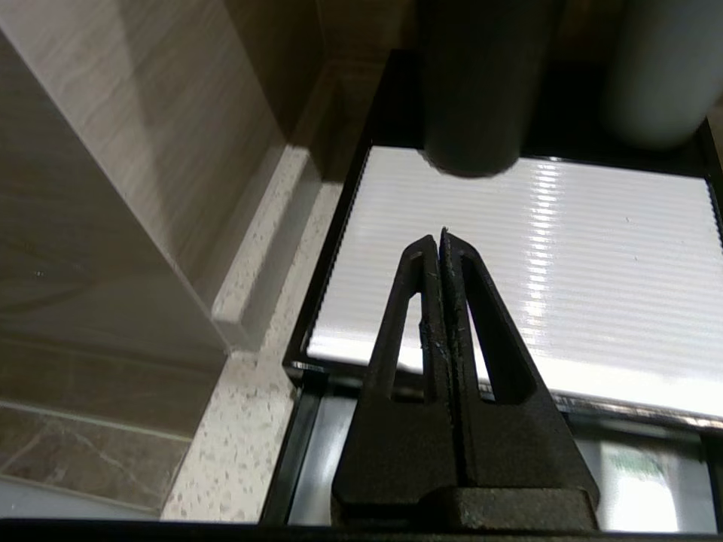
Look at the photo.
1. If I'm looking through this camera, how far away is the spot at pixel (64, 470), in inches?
21.0
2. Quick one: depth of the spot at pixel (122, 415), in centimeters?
53.9
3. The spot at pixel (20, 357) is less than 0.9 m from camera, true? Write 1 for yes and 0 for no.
1
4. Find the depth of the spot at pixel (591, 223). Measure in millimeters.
252
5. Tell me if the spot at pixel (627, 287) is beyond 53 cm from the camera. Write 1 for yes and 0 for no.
0
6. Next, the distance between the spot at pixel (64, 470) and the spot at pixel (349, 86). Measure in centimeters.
49.1
